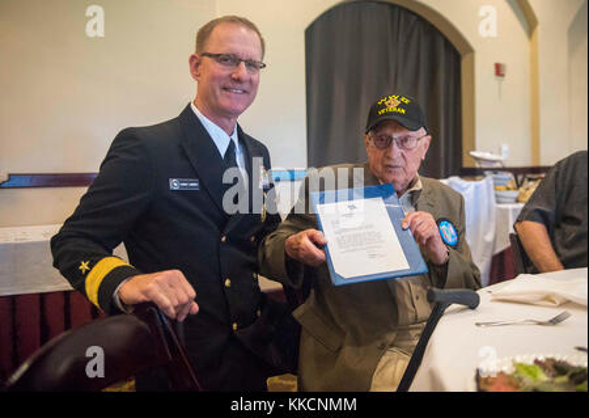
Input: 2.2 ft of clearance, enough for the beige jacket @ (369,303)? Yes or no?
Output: yes
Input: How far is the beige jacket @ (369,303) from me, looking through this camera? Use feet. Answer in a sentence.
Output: The distance between the lens and the beige jacket @ (369,303) is 5 ft.
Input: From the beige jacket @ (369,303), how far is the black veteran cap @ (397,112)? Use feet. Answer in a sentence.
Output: The beige jacket @ (369,303) and the black veteran cap @ (397,112) sit about 2 ft from each other.
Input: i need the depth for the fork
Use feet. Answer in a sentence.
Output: The distance between the camera and the fork comes out to 4 ft.
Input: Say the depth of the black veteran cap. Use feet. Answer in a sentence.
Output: In this image, the depth of the black veteran cap is roughly 5 ft.
